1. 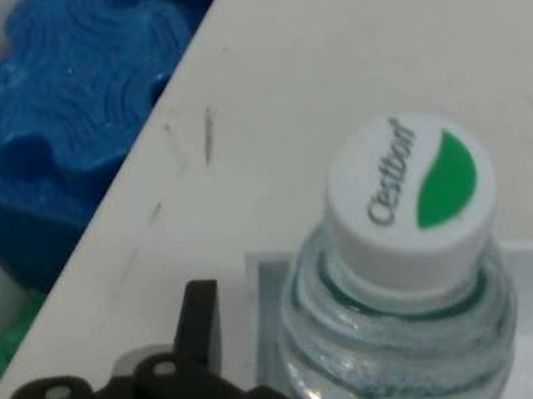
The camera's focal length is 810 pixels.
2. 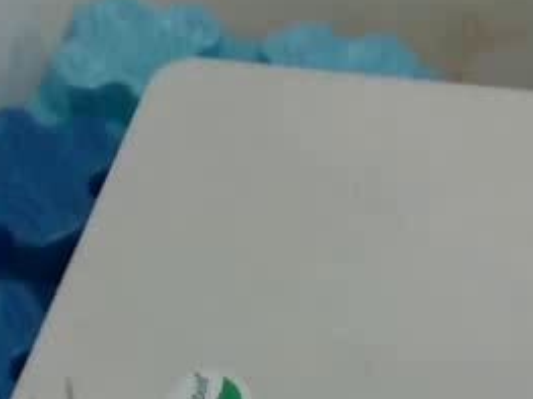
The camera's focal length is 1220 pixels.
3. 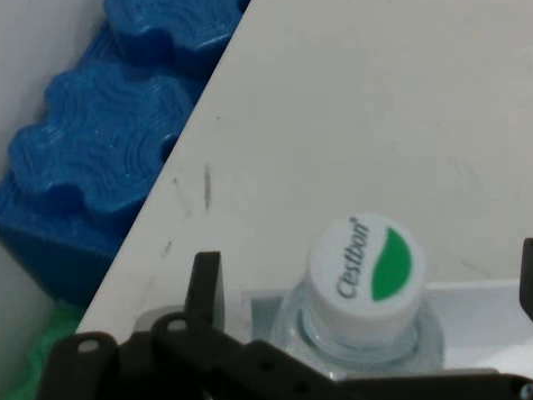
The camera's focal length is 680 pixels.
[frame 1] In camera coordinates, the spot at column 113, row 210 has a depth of 0.37 meters.
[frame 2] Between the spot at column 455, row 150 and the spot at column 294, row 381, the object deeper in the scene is the spot at column 455, row 150.
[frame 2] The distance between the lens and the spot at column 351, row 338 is 0.66 meters.
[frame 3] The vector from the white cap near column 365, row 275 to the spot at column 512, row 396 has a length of 0.07 meters.
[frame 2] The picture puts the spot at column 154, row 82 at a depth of 0.81 meters.
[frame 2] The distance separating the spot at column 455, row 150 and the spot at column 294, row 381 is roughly 0.20 meters.
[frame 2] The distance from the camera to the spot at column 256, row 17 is 1.20 meters.
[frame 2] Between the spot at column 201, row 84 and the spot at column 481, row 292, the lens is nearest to the spot at column 481, row 292.
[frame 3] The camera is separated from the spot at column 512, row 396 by 0.11 meters.
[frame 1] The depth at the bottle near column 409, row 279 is 0.15 meters.
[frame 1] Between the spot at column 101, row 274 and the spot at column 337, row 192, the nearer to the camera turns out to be the spot at column 337, row 192.
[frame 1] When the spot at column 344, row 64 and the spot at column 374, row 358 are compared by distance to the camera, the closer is the spot at column 374, row 358.
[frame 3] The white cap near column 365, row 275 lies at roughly 0.18 meters from the camera.
